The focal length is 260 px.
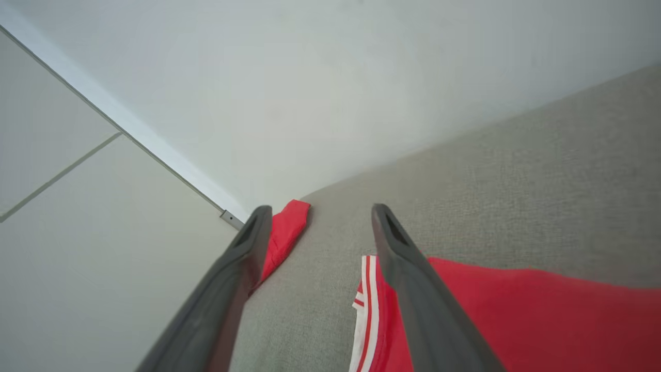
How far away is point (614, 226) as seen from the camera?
0.516ft

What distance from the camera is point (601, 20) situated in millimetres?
329

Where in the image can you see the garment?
(516, 320)
